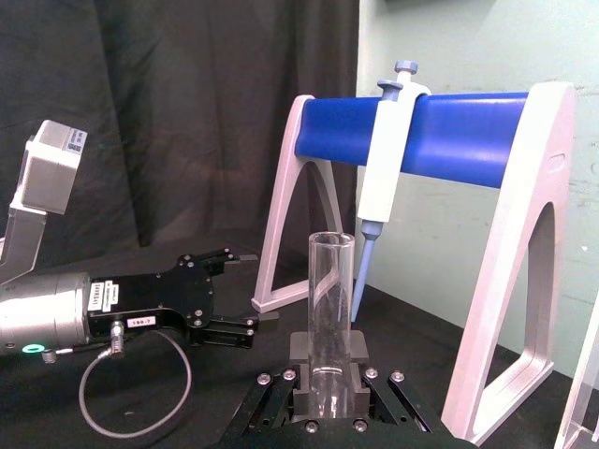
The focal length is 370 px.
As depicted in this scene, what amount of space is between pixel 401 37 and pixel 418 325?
1.962ft

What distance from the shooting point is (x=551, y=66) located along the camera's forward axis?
57.2cm

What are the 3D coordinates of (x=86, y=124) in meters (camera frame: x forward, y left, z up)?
(0.597, 0.347, 0.164)

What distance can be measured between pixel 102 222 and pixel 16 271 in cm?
45.5

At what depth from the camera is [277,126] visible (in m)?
0.81

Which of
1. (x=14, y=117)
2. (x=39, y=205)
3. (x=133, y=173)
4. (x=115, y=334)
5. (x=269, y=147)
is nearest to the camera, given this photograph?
(x=39, y=205)

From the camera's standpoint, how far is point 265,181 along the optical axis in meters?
0.84

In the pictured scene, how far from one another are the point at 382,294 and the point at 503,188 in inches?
12.49

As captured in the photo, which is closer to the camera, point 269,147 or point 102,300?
point 102,300

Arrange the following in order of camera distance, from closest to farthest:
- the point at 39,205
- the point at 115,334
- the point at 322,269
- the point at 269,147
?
the point at 322,269, the point at 39,205, the point at 115,334, the point at 269,147

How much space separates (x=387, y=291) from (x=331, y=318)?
34.61 inches

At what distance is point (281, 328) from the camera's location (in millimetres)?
466

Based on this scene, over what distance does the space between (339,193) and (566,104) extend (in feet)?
2.18

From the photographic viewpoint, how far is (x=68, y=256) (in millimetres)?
649

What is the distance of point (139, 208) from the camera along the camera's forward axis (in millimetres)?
703

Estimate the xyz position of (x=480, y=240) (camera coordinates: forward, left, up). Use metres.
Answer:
(0.738, -0.365, -0.032)

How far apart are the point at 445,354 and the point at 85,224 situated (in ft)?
2.00

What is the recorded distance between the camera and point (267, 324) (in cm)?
31.5

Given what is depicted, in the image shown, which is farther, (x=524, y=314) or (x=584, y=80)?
(x=524, y=314)

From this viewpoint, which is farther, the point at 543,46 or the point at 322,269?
the point at 543,46

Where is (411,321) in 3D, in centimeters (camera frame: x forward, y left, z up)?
(47.6, -14.6, -12.5)

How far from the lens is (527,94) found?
0.25 meters

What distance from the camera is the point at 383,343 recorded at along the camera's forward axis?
43.4cm
